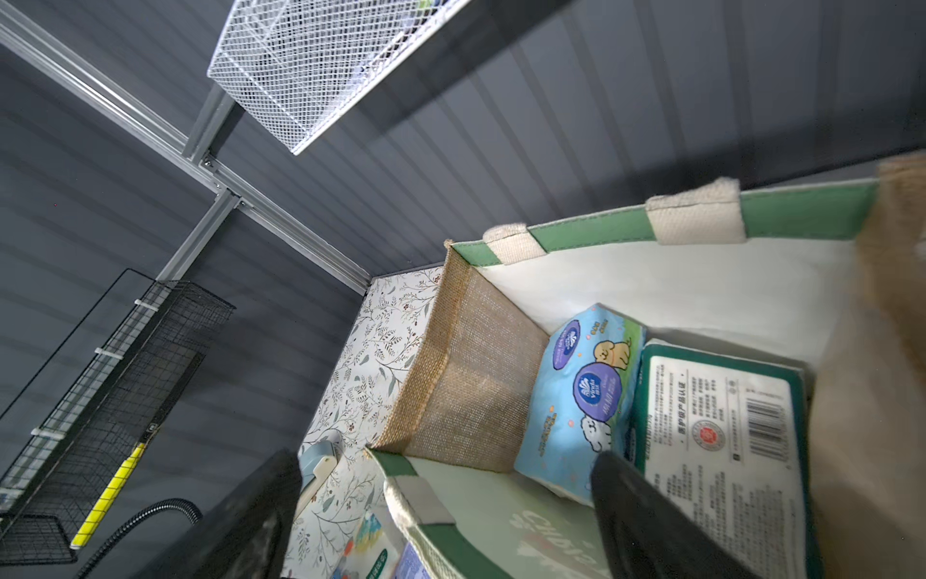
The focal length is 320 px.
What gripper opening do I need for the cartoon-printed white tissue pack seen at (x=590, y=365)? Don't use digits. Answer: Eight centimetres
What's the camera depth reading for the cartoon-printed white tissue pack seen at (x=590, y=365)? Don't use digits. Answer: Twenty-five centimetres
